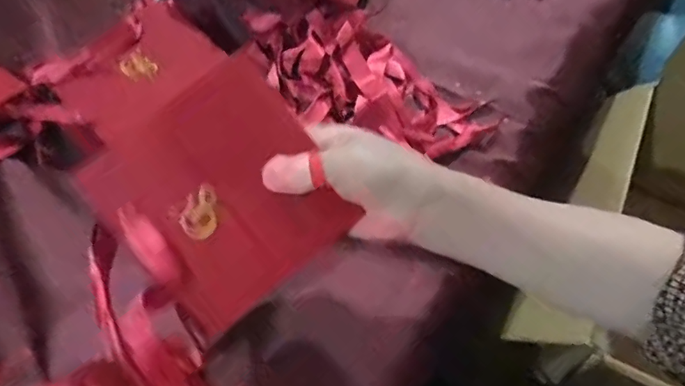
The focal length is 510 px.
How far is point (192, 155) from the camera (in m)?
0.333
